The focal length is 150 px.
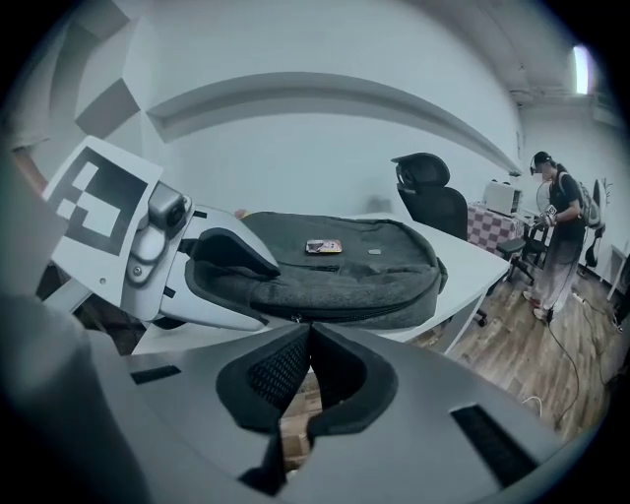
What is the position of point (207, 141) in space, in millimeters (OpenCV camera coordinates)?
(-545, -555, 561)

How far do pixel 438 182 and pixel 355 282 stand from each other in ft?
2.011

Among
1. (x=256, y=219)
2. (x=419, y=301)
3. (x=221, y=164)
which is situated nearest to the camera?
(x=419, y=301)

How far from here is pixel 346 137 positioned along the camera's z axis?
0.718 metres

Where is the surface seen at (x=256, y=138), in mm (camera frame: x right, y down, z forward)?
(-291, -566, 624)

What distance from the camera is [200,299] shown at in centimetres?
9.1

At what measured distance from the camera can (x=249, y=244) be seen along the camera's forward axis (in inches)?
5.81

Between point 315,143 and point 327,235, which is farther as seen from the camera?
point 315,143

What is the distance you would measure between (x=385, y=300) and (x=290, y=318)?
0.096 m

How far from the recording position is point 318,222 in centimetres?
38.0

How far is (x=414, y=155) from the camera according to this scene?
46.1 cm

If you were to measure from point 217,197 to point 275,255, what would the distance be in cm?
66.7

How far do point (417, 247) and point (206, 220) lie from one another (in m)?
0.296

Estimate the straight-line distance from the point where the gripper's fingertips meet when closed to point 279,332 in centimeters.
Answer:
2.4

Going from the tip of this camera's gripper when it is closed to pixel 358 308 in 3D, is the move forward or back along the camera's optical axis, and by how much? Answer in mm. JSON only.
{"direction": "forward", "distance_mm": 24}

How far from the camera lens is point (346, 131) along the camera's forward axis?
0.704m

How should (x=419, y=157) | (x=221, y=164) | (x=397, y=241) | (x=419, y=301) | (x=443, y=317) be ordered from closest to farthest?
(x=419, y=301) < (x=443, y=317) < (x=397, y=241) < (x=419, y=157) < (x=221, y=164)

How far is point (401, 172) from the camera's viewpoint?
1.929 feet

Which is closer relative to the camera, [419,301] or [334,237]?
[419,301]

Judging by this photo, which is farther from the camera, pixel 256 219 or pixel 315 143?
pixel 315 143

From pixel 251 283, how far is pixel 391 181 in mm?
1055

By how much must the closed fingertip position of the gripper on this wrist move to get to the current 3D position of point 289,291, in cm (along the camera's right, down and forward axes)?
(-1.8, -0.9, 4.4)

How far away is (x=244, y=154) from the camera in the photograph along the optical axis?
0.640 meters

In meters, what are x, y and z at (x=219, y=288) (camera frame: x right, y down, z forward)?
(-0.118, 0.049, 0.164)

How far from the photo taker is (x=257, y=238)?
160 mm

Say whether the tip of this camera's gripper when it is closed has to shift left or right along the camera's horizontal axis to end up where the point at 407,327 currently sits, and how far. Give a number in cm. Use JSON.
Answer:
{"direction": "right", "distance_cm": 11.6}

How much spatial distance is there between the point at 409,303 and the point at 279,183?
0.783m
